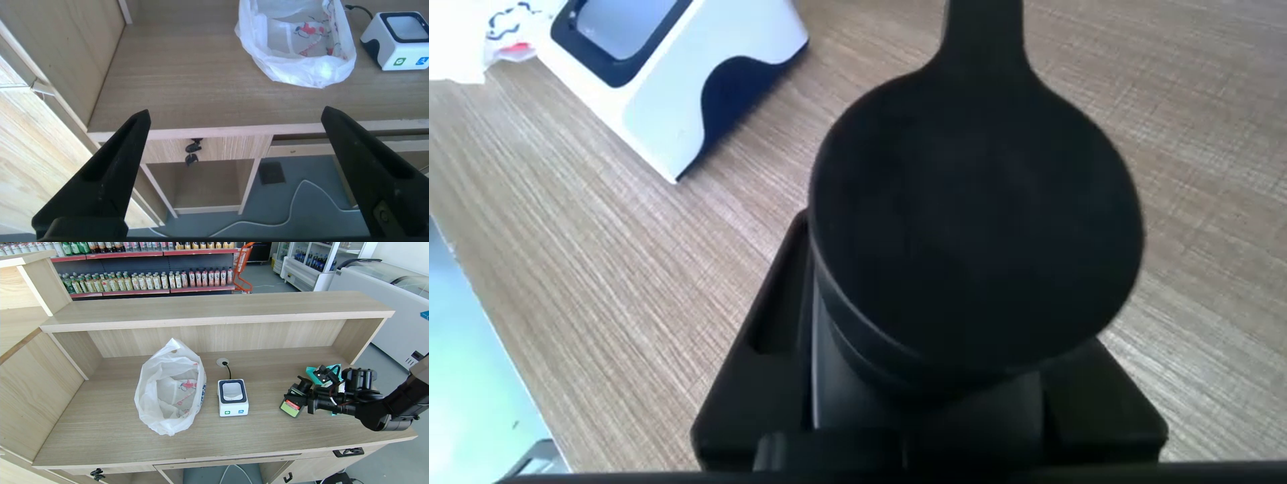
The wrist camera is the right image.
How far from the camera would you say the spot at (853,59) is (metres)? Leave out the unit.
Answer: 0.243
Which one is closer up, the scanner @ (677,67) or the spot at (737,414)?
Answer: spot at (737,414)
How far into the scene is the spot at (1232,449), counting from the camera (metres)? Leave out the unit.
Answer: 0.134
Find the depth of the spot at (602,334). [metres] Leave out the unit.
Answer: 0.214
